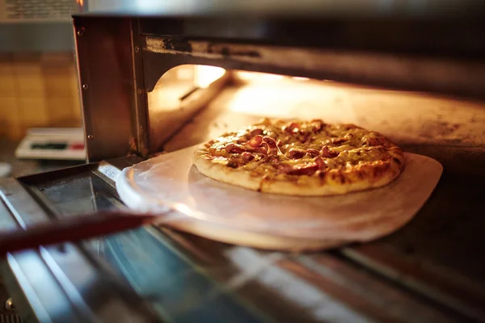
Question: Find the depth of the pizza. Answer in a sentence.
Answer: The pizza appears at a camera distance of 40.4 in.

Question: Find the depth of the pizza peel located at (274, 209). Answer in a sentence.
Answer: The pizza peel located at (274, 209) appears at a camera distance of 35.4 in.

Question: Find the depth of the point at (32, 261). Answer in a sentence.
Answer: The point at (32, 261) appears at a camera distance of 32.2 in.

Question: Find the depth of the point at (385, 66). Answer in a sentence.
Answer: The point at (385, 66) appears at a camera distance of 30.3 in.

Question: Find the depth of the point at (64, 199). Answer in a sentence.
Answer: The point at (64, 199) appears at a camera distance of 38.4 in.

Question: Find the depth of the point at (145, 146). Answer in a sentence.
Answer: The point at (145, 146) appears at a camera distance of 44.0 in.

